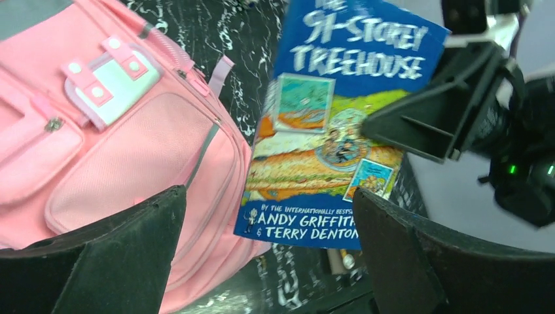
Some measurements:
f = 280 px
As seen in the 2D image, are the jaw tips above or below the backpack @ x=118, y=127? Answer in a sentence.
The jaw tips appear below the backpack @ x=118, y=127 in the 2D image.

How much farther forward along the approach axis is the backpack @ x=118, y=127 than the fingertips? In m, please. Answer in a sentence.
Along where the gripper points, the separation between its tips and the backpack is 0.158 m.

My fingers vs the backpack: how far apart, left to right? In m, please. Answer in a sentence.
Measured sideways from the fingers, the position of the backpack is 0.178 m to the left.

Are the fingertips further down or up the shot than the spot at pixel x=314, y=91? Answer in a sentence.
In the shot, the fingertips appear further down.

